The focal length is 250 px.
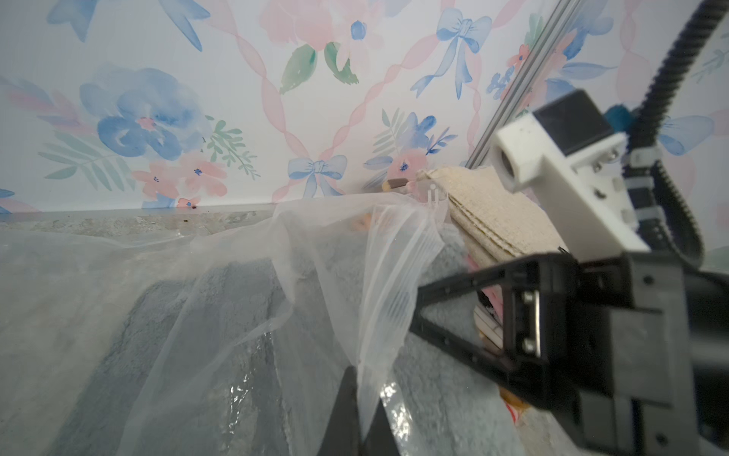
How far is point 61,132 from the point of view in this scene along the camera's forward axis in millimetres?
366

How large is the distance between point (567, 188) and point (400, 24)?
48.4 centimetres

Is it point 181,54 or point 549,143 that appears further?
point 181,54

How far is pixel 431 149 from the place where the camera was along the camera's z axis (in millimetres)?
715

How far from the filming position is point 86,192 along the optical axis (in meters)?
0.421

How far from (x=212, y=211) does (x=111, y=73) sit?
9.15 inches

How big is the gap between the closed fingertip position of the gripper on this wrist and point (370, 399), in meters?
0.021

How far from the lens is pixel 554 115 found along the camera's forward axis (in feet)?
0.449

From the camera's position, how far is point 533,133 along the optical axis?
0.451 ft

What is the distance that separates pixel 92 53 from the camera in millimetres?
333

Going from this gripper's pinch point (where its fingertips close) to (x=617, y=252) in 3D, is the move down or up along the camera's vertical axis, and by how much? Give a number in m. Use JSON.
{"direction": "up", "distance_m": 0.042}

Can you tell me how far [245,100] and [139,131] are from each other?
0.169 m

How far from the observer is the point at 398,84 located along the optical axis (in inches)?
21.56

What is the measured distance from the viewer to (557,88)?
0.619 m

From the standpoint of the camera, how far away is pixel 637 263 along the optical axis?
93mm

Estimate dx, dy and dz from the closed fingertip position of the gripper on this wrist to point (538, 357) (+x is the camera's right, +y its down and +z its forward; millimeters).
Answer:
(81, 3, 20)

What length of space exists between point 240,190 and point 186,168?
0.331 ft

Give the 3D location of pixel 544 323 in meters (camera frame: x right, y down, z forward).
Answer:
(0.085, 0.039, 0.117)

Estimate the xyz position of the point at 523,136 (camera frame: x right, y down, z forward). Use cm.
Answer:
(8.9, -4.9, 13.8)

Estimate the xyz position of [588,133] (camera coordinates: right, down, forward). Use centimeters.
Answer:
(11.7, -4.7, 12.9)

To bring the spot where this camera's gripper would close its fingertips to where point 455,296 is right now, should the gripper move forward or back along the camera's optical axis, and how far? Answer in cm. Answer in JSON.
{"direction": "forward", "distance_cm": 4.6}

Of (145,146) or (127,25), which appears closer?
(127,25)

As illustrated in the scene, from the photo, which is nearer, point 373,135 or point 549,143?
point 549,143

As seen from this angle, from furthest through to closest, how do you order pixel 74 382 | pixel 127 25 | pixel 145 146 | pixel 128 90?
pixel 145 146, pixel 128 90, pixel 127 25, pixel 74 382

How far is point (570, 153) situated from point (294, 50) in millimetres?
445

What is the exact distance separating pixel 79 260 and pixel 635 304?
1.837 ft

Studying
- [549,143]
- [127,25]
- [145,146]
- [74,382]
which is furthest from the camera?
[145,146]
